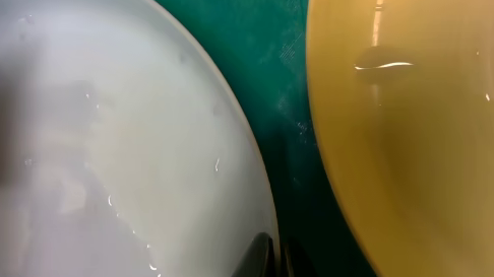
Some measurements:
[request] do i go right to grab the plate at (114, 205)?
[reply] no
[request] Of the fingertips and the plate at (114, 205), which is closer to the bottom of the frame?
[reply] The fingertips.
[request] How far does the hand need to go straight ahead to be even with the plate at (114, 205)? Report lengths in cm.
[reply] Approx. 2.0 centimetres.
